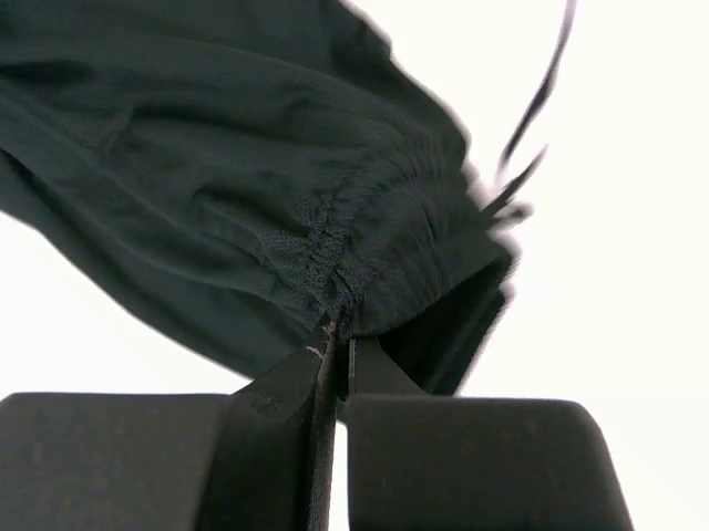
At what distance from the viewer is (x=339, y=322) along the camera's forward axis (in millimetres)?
128

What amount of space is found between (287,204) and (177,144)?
0.078 m

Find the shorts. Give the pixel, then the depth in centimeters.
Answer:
[277, 187], 21.3 centimeters

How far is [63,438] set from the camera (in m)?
0.032

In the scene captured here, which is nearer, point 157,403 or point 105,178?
point 157,403

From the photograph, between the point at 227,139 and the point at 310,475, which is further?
the point at 227,139

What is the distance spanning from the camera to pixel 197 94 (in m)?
0.234

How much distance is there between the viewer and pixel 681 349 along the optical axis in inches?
10.75

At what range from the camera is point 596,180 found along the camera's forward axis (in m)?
0.267

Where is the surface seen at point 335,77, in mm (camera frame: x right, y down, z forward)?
(-17, -104, 245)

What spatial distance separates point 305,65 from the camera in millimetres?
244

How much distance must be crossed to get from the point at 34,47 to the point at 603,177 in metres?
0.343

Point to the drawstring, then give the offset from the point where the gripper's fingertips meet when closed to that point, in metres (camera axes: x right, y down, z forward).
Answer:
(537, 106), offset (0.112, -0.115, 0.115)

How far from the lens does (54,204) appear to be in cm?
27.3

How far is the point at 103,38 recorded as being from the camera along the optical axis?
24.3 cm

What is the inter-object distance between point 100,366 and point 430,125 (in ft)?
0.893

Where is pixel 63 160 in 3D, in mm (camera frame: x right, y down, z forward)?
(-177, -60, 253)

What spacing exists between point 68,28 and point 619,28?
0.323 m

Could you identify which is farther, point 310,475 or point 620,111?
point 620,111
